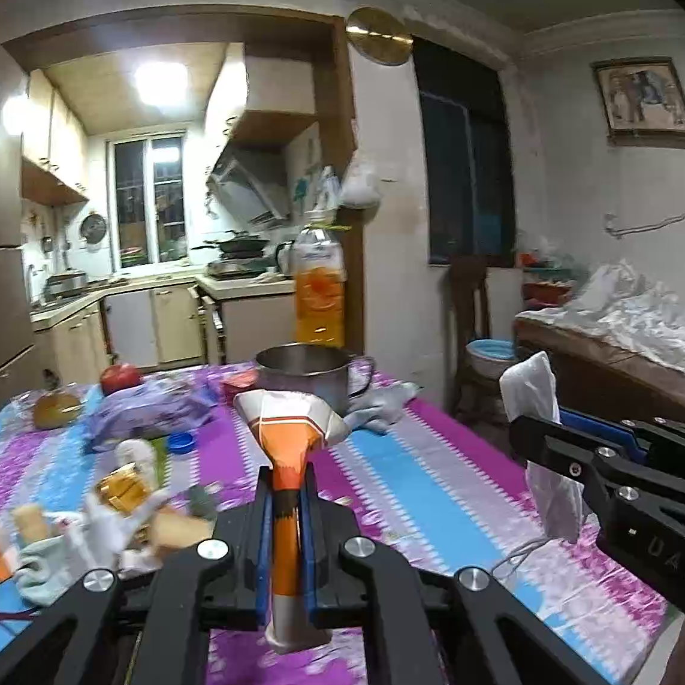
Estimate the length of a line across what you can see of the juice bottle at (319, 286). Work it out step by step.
Physical size: about 8.2 cm
Endpoints: (295, 288), (343, 286)
Apparent size = sqrt((343 - 295)^2 + (288 - 286)^2) = 48 px
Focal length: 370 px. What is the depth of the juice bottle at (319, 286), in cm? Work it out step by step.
Depth = focal length * physical size / apparent size = 370 * 8.2 / 48 = 63.2 cm
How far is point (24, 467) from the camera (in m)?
0.410
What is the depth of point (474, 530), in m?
0.301
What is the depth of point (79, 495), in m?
0.363
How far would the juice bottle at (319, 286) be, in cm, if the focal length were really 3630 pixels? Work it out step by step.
Depth = focal length * physical size / apparent size = 3630 * 8.2 / 48 = 620.1 cm
